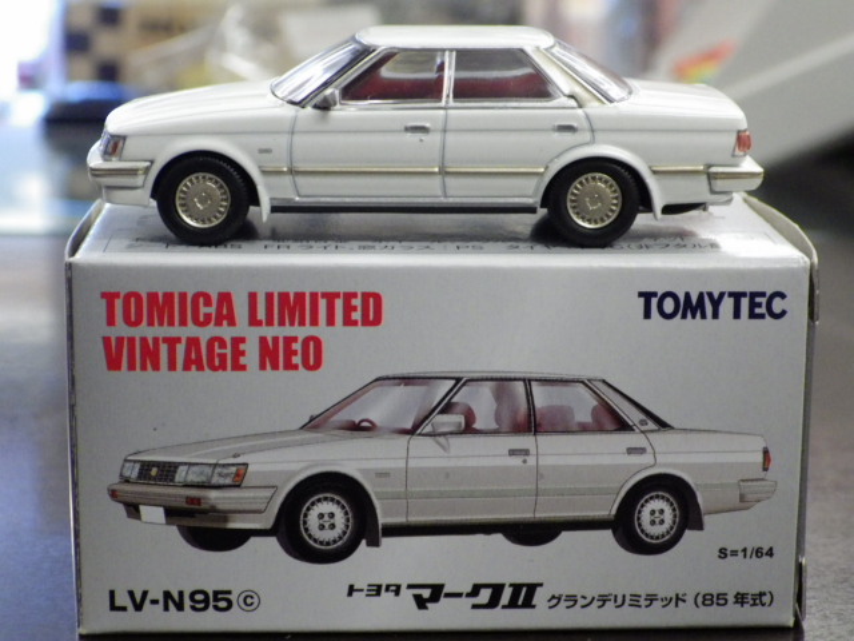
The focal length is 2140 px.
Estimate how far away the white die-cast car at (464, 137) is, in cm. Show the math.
Endpoints: (87, 158), (762, 166)
Real size ≈ 7.5 cm
Apparent size = sqrt((762 - 87)^2 + (166 - 158)^2) = 675 px
Distance from the camera = focal length * real size / apparent size = 2140 * 7.5 / 675 = 23.8 cm
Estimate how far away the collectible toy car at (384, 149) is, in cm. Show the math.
Endpoints: (87, 158), (762, 166)
Real size ≈ 7.5 cm
Apparent size = sqrt((762 - 87)^2 + (166 - 158)^2) = 675 px
Distance from the camera = focal length * real size / apparent size = 2140 * 7.5 / 675 = 23.8 cm
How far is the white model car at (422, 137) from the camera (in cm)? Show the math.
Endpoints: (87, 158), (762, 166)
Real size ≈ 7.5 cm
Apparent size = sqrt((762 - 87)^2 + (166 - 158)^2) = 675 px
Distance from the camera = focal length * real size / apparent size = 2140 * 7.5 / 675 = 23.8 cm
